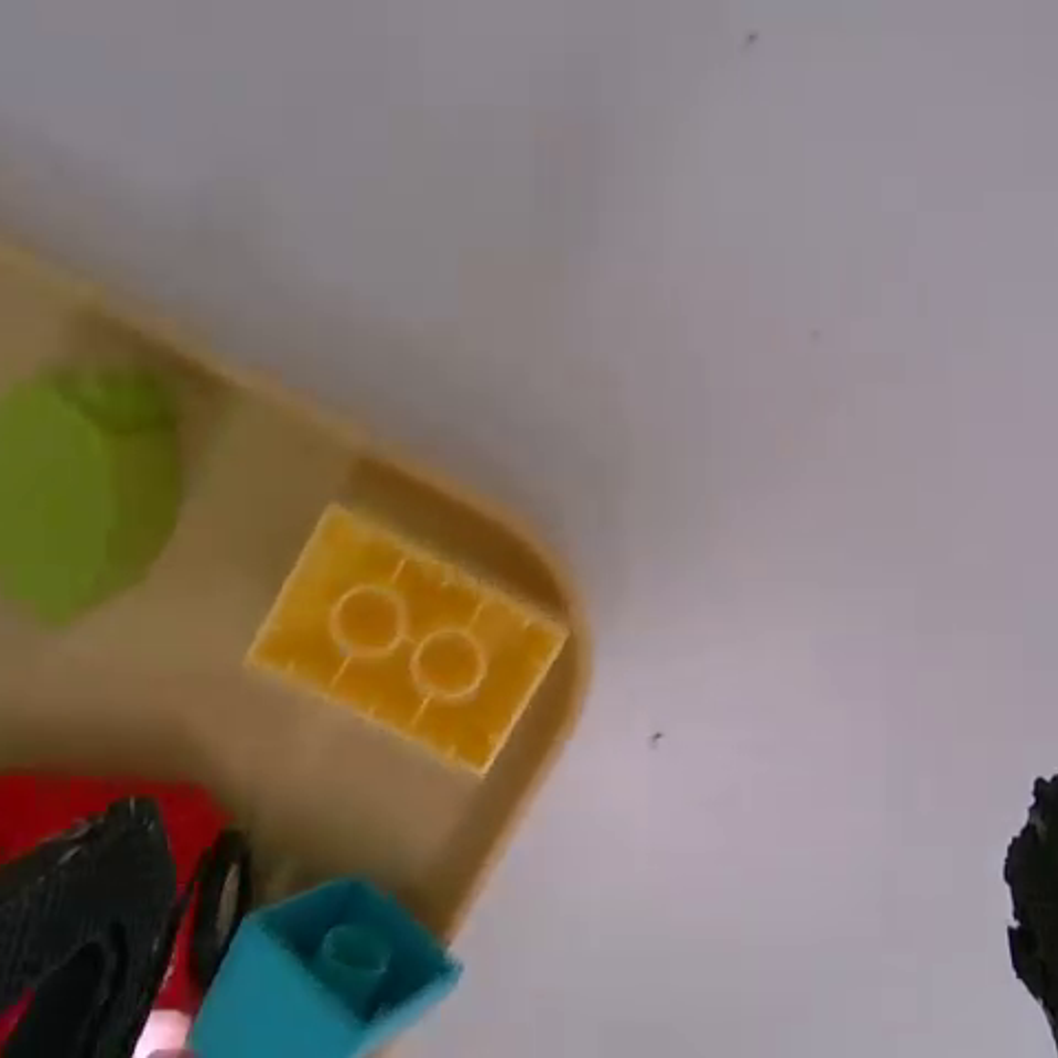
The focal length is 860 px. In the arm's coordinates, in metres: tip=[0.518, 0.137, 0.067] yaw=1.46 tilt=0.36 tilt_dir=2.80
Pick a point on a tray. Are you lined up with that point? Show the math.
Tray: pixel (139, 688)
Where the gripper would land: (556, 684)
Offset right in the picture ≈ -0.084 m
Offset up in the picture ≈ -0.004 m
Picture right, in the arm's axes = (cos(yaw), sin(yaw)) = (cos(1.46), sin(1.46)) = (0.111, 0.994)
Picture up, in the arm's axes = (-sin(yaw), cos(yaw)) = (-0.994, 0.111)
Move = offset right * picture right + offset up * picture up = -0.084 * (0.111, 0.994) + (-0.004) * (-0.994, 0.111) = (-0.005, -0.084) m
New position = tip + move = (0.518, 0.137) + (-0.005, -0.084) = (0.513, 0.053) m
Length of the move = sqrt((-0.005)^2 + (-0.084)^2) = 0.084 m
Lined up (within 0.02 m)? 0.084 >= 0.02, so no
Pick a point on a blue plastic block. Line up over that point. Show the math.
Blue plastic block: pixel (296, 990)
Where the gripper would land: (556, 684)
Offset right in the picture ≈ -0.048 m
Offset up in the picture ≈ -0.052 m
Picture right, in the arm's axes = (cos(yaw), sin(yaw)) = (cos(1.46), sin(1.46)) = (0.111, 0.994)
Picture up, in the arm's axes = (-sin(yaw), cos(yaw)) = (-0.994, 0.111)
Move = offset right * picture right + offset up * picture up = -0.048 * (0.111, 0.994) + (-0.052) * (-0.994, 0.111) = (0.046, -0.053) m
New position = tip + move = (0.518, 0.137) + (0.046, -0.053) = (0.564, 0.084) m
Length of the move = sqrt(0.046^2 + (-0.053)^2) = 0.070 m
Lined up before the move (within 0.02 m)? 0.070 >= 0.02, so no
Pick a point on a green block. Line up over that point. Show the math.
Green block: pixel (58, 490)
Where the gripper would land: (556, 684)
Offset right in the picture ≈ -0.080 m
Offset up in the picture ≈ 0.037 m
Picture right, in the arm's axes = (cos(yaw), sin(yaw)) = (cos(1.46), sin(1.46)) = (0.111, 0.994)
Picture up, in the arm's axes = (-sin(yaw), cos(yaw)) = (-0.994, 0.111)
Move = offset right * picture right + offset up * picture up = -0.080 * (0.111, 0.994) + 0.037 * (-0.994, 0.111) = (-0.046, -0.075) m
New position = tip + move = (0.518, 0.137) + (-0.046, -0.075) = (0.472, 0.062) m
Length of the move = sqrt((-0.046)^2 + (-0.075)^2) = 0.088 m
Lined up before the move (within 0.02 m)? 0.088 >= 0.02, so no
